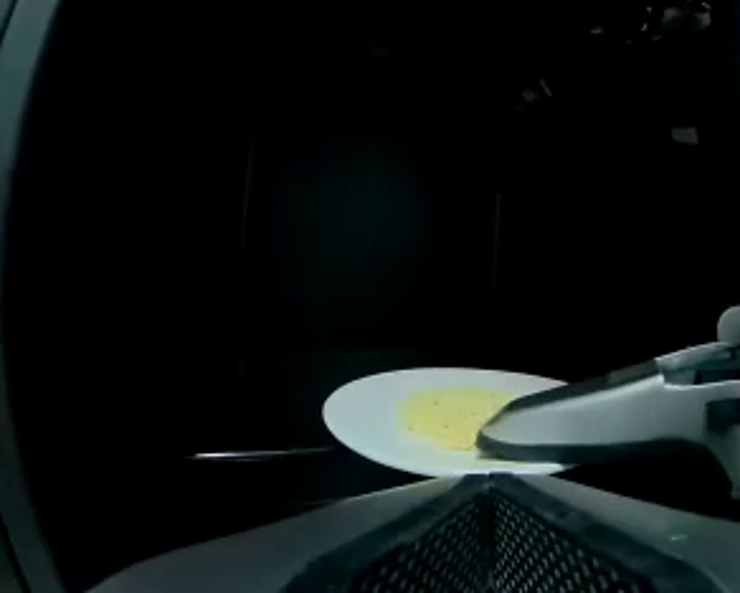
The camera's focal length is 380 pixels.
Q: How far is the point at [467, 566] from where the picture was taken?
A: Somewhere near 0.089 meters.
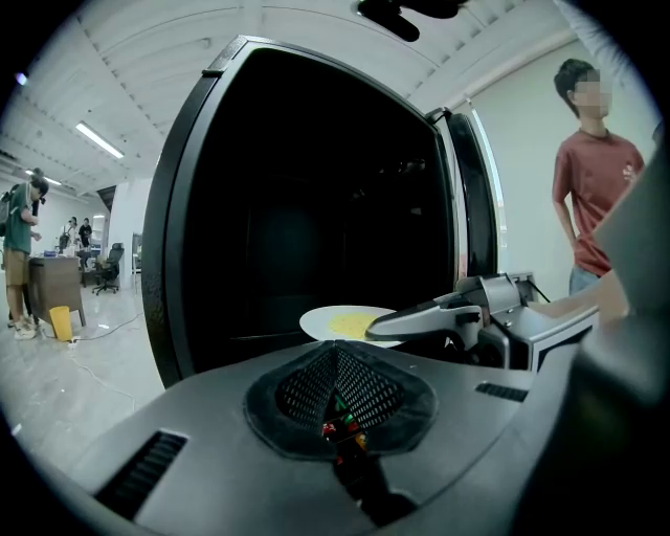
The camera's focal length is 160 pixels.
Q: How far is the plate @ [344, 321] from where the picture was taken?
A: Somewhere near 0.200 meters.
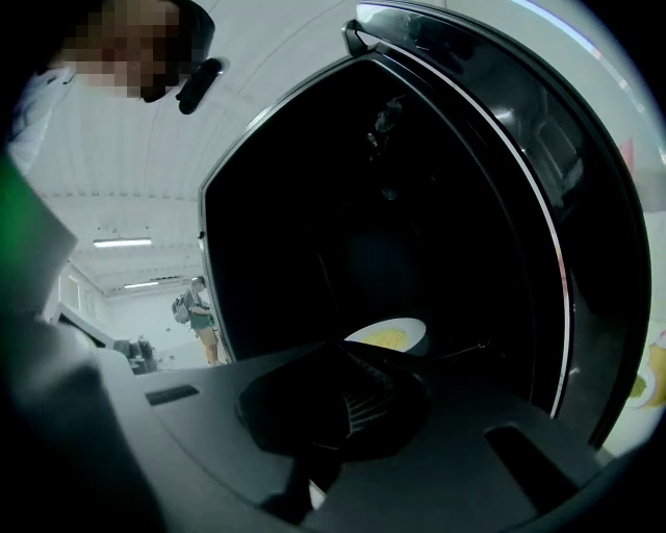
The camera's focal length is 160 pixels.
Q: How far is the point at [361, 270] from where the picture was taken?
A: Somewhere near 0.417 meters.
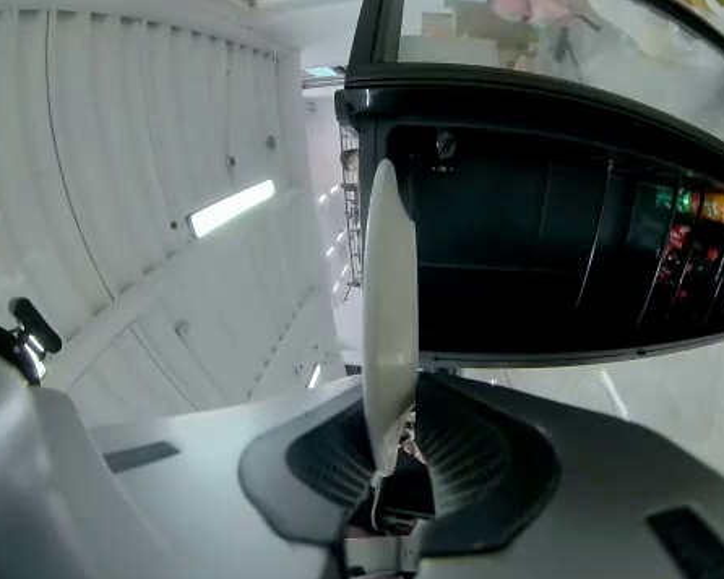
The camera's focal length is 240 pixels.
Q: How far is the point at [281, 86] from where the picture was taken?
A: Somewhere near 2.588 meters.
